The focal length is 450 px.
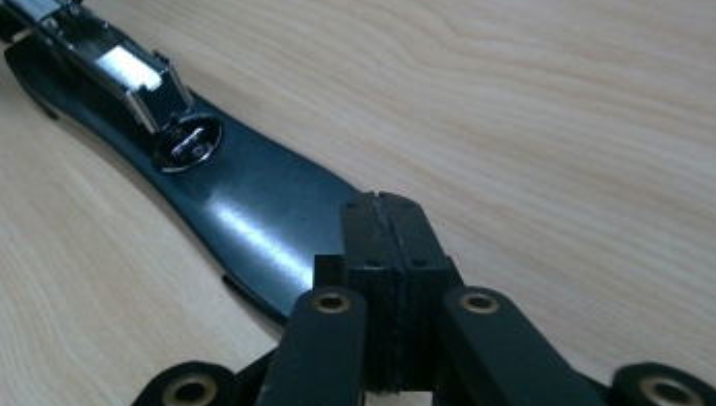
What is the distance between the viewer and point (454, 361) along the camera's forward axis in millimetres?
64

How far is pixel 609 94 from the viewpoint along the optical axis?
0.18 meters

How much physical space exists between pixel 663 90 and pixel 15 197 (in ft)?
0.85

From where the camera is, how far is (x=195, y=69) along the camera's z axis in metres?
0.21

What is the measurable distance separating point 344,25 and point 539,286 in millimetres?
152

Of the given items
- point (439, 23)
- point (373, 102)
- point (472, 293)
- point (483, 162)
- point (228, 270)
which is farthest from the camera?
point (439, 23)

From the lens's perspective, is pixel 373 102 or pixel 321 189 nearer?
pixel 321 189

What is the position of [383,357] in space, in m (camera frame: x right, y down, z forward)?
(0.004, 0.027, 0.078)

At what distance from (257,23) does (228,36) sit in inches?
0.64

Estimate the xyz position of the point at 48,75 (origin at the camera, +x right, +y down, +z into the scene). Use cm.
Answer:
(-13.9, -5.7, 19.4)

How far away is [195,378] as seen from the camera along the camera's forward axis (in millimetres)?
57

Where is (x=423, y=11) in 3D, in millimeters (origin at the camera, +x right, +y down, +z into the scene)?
(31, -93, 219)

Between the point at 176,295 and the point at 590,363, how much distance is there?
125mm

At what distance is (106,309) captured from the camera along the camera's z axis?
0.481ft

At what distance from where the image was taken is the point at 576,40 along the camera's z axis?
0.641 feet

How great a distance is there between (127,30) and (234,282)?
0.18 metres

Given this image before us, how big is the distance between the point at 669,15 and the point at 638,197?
0.334 feet

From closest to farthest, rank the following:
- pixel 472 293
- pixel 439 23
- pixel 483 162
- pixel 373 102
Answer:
pixel 472 293 → pixel 483 162 → pixel 373 102 → pixel 439 23

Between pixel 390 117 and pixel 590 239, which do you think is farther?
pixel 390 117

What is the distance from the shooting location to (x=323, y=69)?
0.20 meters

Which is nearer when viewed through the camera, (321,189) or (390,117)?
(321,189)

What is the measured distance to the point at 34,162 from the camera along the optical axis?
18.9cm

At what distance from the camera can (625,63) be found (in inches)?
7.25
